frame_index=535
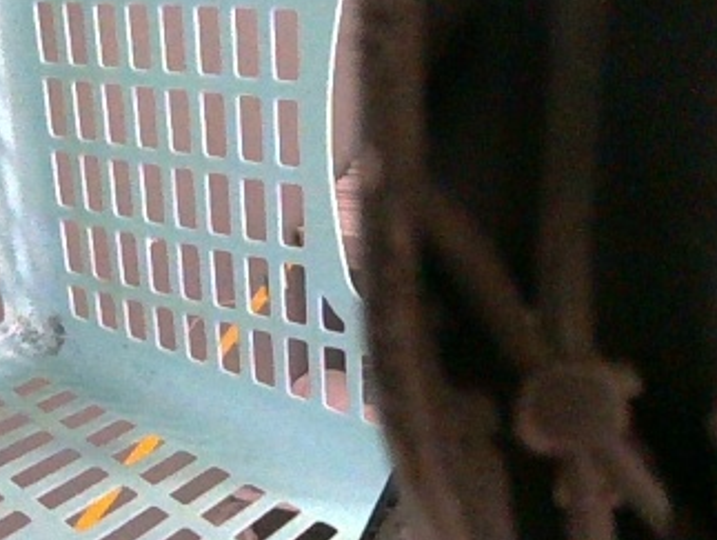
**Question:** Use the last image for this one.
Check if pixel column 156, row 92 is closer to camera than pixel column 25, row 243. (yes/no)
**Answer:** yes

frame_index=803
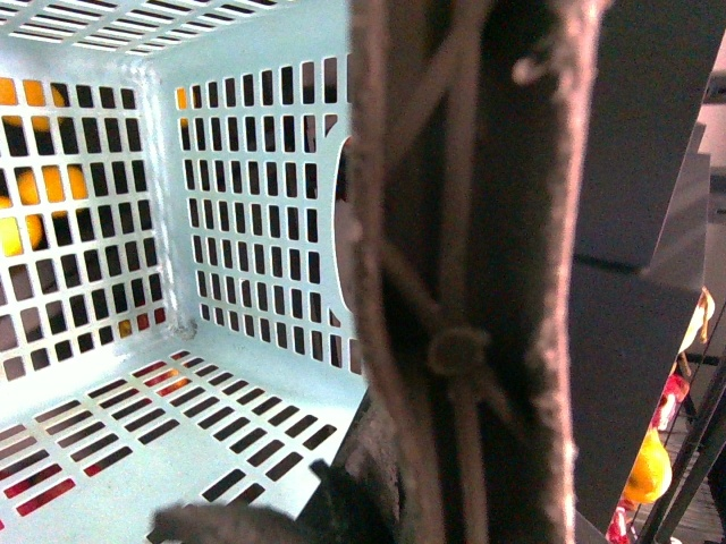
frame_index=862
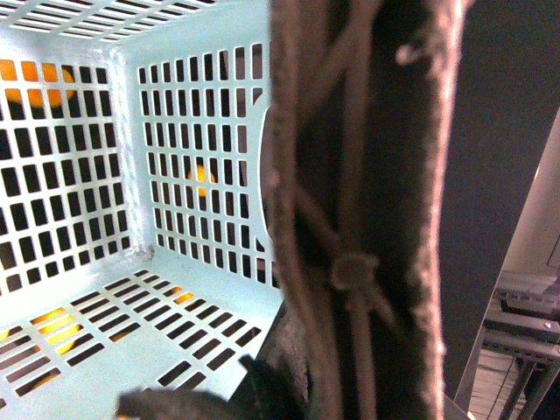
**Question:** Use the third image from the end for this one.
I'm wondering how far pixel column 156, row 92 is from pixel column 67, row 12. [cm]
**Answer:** about 4.8 cm

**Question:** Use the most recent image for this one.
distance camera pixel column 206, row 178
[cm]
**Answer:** about 30.2 cm

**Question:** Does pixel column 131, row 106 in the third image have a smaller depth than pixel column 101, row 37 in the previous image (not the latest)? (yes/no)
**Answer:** no

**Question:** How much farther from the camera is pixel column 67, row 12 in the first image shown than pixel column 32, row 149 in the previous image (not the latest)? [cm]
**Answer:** 4.9 cm

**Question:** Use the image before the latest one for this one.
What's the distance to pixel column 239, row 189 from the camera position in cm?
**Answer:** about 29.7 cm

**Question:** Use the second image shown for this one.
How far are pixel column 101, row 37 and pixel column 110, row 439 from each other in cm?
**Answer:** about 22.8 cm

